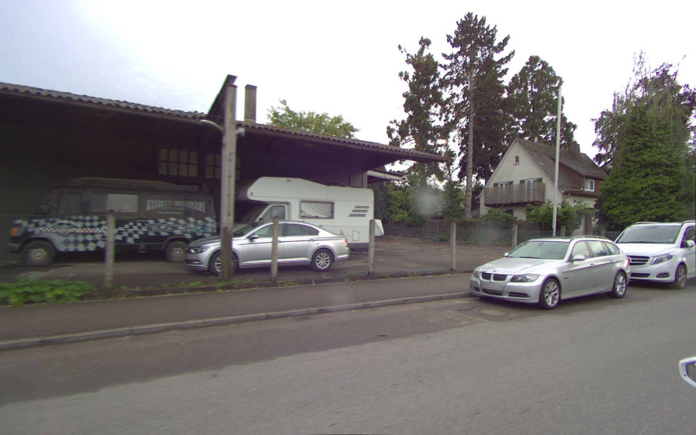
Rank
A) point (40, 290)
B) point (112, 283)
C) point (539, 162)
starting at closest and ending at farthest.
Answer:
1. point (40, 290)
2. point (112, 283)
3. point (539, 162)

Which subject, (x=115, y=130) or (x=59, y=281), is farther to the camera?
(x=115, y=130)

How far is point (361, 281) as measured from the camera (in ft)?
30.6

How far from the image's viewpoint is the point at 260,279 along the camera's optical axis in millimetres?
8408

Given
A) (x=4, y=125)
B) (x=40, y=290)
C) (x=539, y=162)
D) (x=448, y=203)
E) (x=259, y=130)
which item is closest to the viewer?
(x=40, y=290)

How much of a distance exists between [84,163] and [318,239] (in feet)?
27.9

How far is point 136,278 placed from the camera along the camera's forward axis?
7731 mm

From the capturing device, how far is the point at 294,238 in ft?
33.1

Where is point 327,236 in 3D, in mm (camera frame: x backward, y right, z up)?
(-10585, -685, -465)

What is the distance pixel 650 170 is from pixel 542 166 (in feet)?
43.2

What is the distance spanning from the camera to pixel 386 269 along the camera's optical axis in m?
10.5

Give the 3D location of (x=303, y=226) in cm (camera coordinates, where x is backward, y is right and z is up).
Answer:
(-892, -119, -14)

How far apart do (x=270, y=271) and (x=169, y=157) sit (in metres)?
7.51

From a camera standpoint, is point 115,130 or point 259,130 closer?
point 259,130

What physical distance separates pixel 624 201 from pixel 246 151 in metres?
19.3

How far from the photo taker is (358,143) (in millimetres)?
11232

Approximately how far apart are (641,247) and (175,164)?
15485 millimetres

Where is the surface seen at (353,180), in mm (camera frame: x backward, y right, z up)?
(-17092, 115, 1838)

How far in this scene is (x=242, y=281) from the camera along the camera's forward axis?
8.23m

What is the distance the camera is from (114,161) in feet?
40.8

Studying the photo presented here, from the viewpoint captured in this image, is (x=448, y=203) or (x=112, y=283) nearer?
(x=112, y=283)

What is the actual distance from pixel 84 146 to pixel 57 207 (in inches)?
127

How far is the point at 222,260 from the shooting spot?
8.09m
